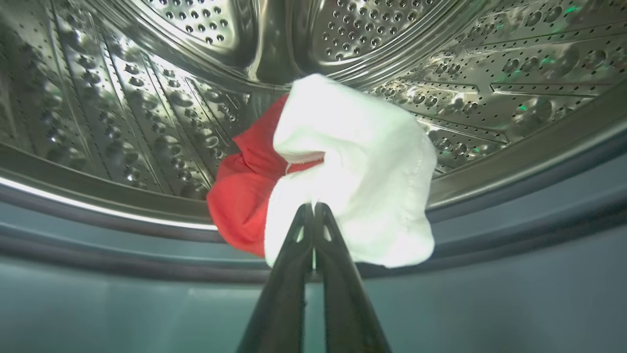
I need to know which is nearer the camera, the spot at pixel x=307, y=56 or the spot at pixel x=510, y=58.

the spot at pixel x=510, y=58

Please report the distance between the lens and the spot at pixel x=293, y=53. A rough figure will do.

33 centimetres

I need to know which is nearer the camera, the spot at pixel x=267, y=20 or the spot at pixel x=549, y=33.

the spot at pixel x=549, y=33

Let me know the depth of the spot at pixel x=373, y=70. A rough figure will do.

34 centimetres

